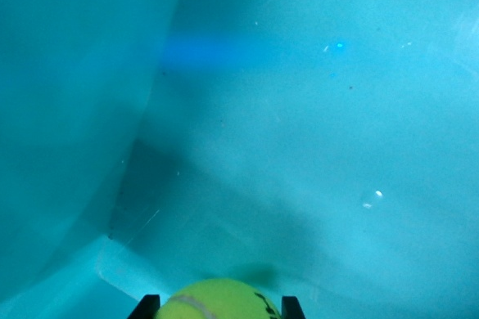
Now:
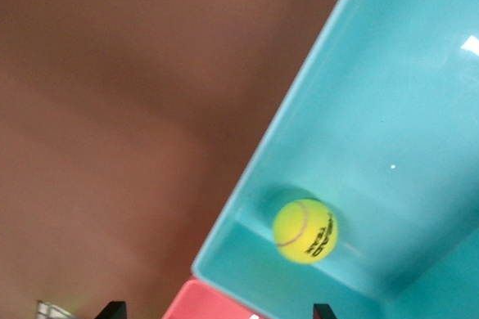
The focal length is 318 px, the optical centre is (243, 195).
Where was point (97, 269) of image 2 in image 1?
out of view
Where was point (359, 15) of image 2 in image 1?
out of view
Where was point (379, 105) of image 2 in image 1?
[345, 49]
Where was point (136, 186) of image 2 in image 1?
out of view
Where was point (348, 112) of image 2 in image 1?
[273, 68]
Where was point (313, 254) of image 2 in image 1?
out of view
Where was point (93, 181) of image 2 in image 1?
out of view
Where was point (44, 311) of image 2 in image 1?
out of view
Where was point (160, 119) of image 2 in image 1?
out of view
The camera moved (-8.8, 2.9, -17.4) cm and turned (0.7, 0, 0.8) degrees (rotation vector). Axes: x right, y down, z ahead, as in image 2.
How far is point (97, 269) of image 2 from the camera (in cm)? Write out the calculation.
Match in image 1: out of view, so can't triangulate
Estimated depth ≈ 50.7 cm
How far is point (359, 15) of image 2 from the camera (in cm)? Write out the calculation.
Match in image 1: out of view, so can't triangulate
Estimated depth ≈ 26.3 cm
